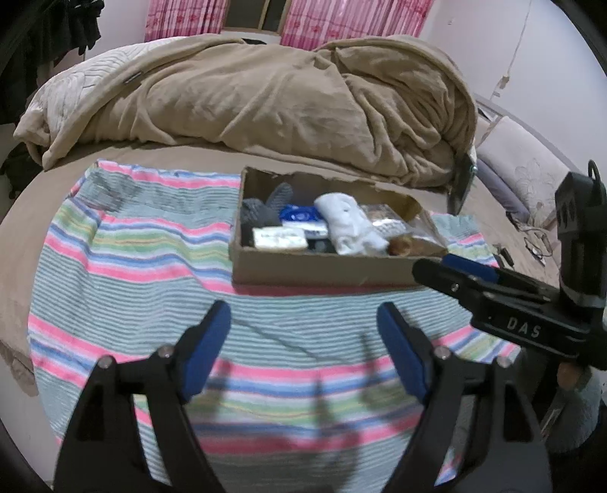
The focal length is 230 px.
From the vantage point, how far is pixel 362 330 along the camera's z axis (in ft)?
0.753

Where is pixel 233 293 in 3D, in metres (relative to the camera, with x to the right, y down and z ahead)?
(-0.068, 0.048, 0.222)

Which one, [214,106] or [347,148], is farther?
[347,148]

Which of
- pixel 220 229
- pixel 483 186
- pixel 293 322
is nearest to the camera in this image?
pixel 293 322

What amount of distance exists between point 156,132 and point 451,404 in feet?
1.801

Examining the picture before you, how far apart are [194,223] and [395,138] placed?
474 mm

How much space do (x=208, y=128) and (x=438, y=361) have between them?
0.498 m

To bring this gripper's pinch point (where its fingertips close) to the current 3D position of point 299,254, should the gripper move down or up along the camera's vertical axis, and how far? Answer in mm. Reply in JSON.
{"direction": "up", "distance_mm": 27}

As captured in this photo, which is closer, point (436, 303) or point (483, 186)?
point (436, 303)

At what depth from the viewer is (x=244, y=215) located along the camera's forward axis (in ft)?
0.664

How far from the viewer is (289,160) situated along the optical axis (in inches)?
18.48

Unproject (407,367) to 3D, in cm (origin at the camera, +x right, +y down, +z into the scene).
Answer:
(4.2, 4.8, 7.6)

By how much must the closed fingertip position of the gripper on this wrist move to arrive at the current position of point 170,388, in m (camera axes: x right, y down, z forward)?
(-0.043, 0.012, -0.074)

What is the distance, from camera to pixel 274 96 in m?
0.394

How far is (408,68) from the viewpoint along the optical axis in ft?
1.256

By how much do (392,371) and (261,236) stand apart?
0.655 ft

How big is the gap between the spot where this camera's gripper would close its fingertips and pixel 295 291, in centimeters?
11.3

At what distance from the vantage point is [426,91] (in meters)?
0.407

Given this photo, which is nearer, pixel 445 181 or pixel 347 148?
pixel 347 148

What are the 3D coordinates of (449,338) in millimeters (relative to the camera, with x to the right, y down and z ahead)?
(199, 126, 249)

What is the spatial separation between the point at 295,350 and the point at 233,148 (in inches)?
16.22

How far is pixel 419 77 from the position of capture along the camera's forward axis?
15.17 inches

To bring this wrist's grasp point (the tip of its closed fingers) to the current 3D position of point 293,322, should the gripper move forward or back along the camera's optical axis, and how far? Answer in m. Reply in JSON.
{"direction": "forward", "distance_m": 0.087}

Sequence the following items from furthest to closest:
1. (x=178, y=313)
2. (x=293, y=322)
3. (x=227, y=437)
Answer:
(x=293, y=322) > (x=178, y=313) > (x=227, y=437)

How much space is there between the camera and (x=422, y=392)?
61 millimetres

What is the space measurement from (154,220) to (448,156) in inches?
29.45

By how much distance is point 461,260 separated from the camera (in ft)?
0.597
